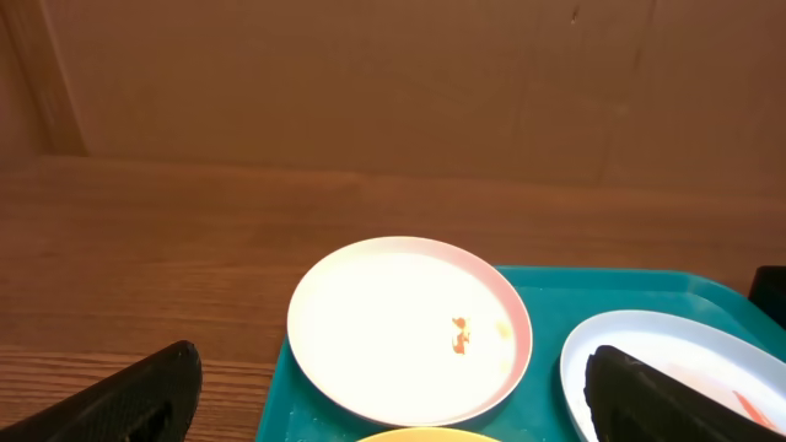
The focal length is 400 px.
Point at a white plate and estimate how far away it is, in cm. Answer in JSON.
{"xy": [405, 325], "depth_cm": 32.6}
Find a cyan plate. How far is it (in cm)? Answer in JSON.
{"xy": [669, 349], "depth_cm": 32.2}
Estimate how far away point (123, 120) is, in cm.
59.0
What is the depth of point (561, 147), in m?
0.600
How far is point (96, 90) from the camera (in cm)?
56.9
